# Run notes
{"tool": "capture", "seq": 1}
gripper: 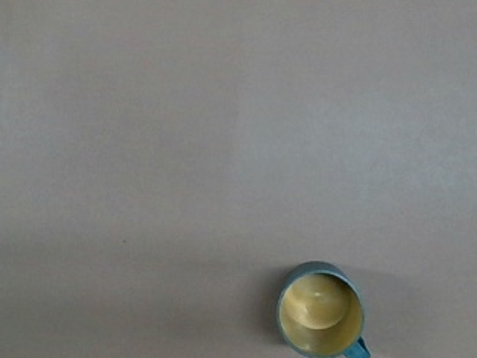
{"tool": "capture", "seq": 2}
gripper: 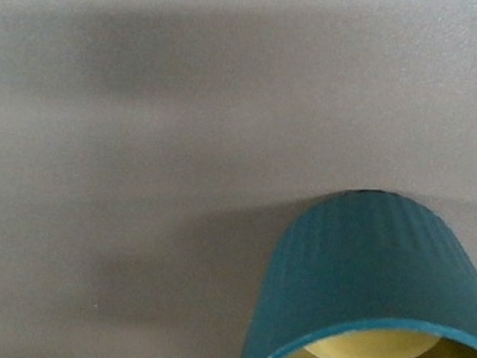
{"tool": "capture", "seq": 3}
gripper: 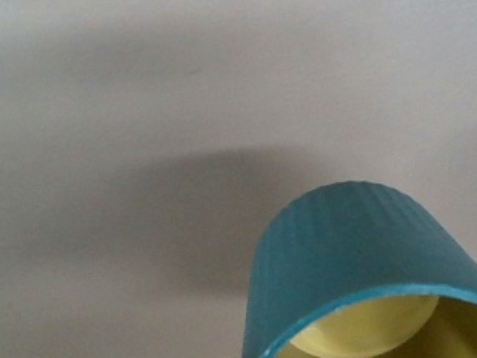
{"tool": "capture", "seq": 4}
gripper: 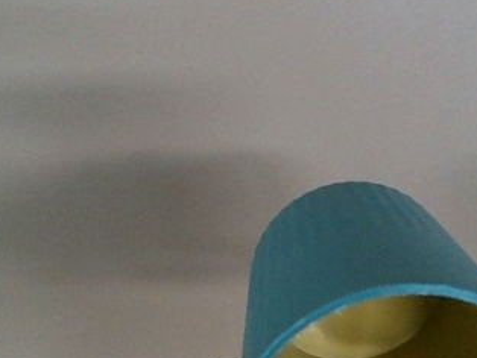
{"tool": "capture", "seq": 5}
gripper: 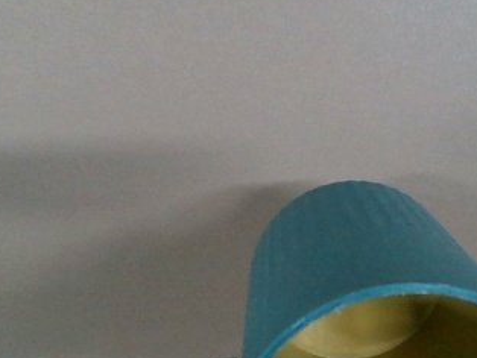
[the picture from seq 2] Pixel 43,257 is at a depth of 9.2 inches.
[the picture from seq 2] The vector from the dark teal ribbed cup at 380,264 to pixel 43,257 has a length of 5.5 inches.
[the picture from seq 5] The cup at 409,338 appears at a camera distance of 9.0 inches.
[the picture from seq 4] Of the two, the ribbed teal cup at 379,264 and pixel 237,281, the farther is pixel 237,281.
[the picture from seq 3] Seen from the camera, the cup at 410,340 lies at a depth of 9.0 inches.
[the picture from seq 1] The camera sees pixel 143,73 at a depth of 26.0 inches.
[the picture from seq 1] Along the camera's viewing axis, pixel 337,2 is 25.2 inches out.
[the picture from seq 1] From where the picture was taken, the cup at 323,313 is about 24.8 inches away.
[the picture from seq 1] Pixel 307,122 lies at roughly 25.2 inches from the camera.
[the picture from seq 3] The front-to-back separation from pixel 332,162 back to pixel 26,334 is 2.3 inches.
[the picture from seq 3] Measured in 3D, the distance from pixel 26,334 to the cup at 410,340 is 10.4 inches.
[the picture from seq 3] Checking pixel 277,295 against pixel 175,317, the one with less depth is pixel 277,295.
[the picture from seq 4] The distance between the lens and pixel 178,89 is 15.9 inches.
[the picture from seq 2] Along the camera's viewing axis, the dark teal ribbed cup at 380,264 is 5.9 inches out.
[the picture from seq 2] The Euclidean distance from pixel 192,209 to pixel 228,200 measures 0.6 inches.
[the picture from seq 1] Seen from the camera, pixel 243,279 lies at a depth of 25.4 inches.
